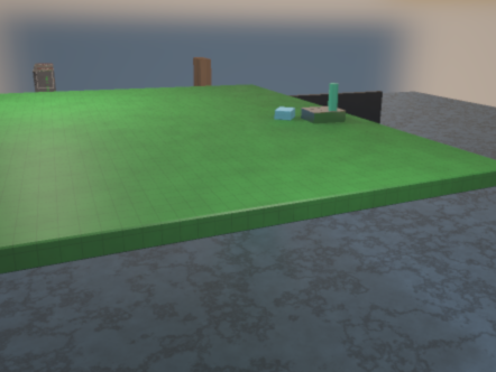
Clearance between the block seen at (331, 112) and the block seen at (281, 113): 1.8 cm
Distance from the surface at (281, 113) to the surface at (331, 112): 12.1 cm
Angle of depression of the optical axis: 20 degrees
